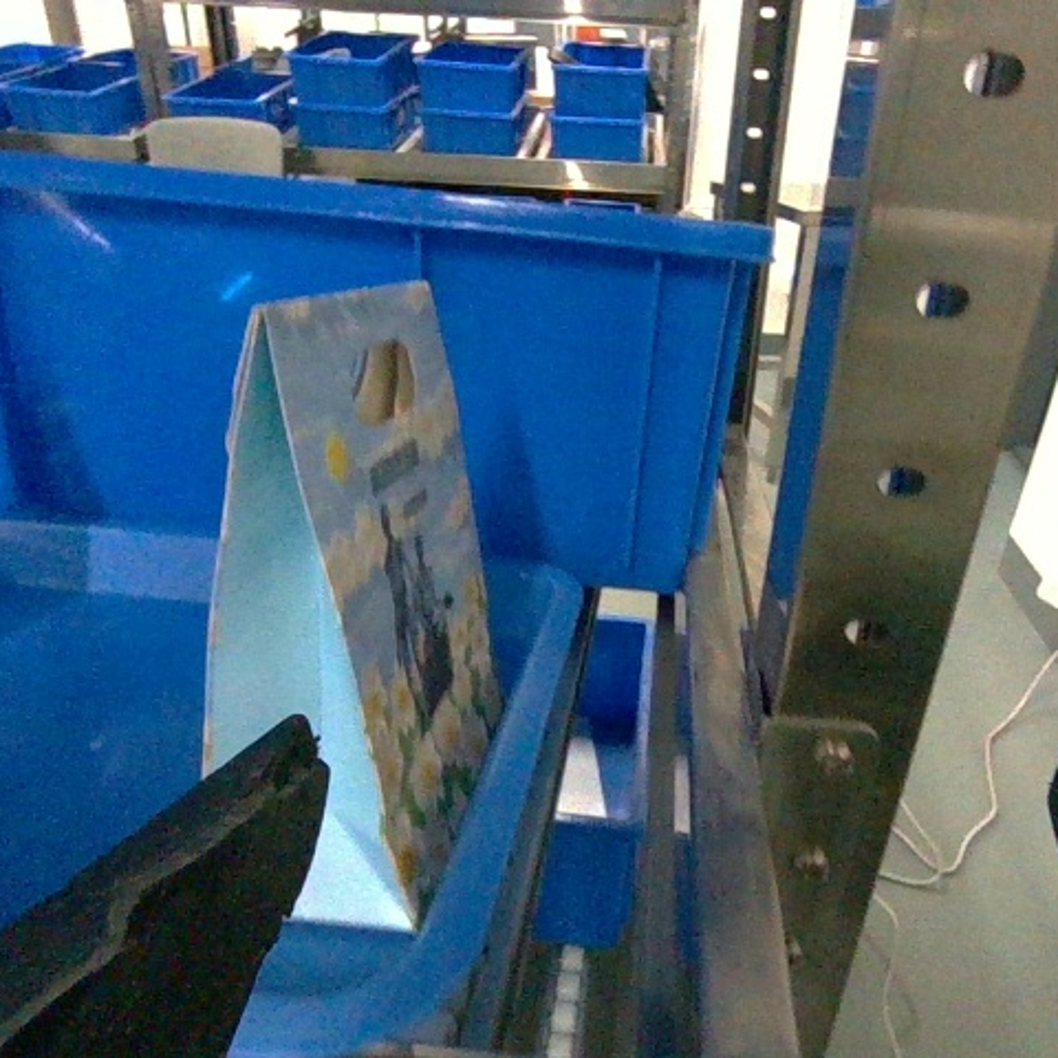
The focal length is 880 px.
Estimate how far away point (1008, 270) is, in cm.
21.1
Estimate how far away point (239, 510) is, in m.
0.195
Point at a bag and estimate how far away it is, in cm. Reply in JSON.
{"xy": [355, 598], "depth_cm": 21.0}
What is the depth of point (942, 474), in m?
0.237
